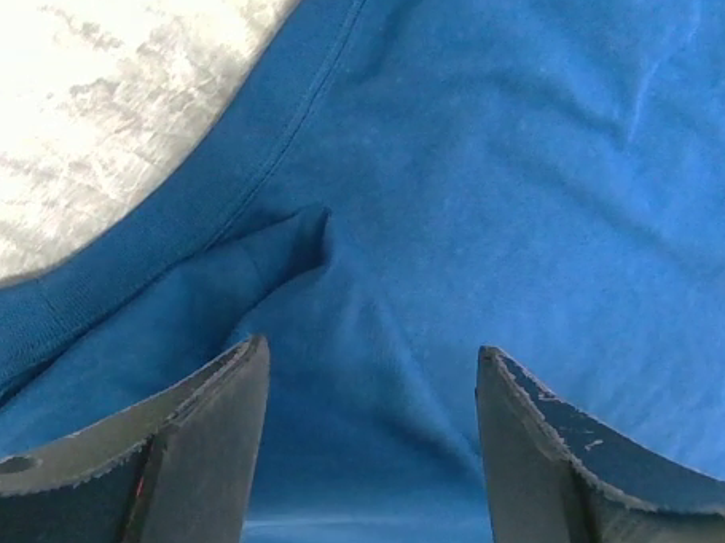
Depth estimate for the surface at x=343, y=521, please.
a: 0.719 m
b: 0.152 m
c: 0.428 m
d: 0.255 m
d

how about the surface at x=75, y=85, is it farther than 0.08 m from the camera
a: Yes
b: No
a

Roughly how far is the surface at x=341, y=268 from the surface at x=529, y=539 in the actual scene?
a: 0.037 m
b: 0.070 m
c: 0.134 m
c

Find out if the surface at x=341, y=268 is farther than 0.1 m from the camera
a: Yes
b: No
a

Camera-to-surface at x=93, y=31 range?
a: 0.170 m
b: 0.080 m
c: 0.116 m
a

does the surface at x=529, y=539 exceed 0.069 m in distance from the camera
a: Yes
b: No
a

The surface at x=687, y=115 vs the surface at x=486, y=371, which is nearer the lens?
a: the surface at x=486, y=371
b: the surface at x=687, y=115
a

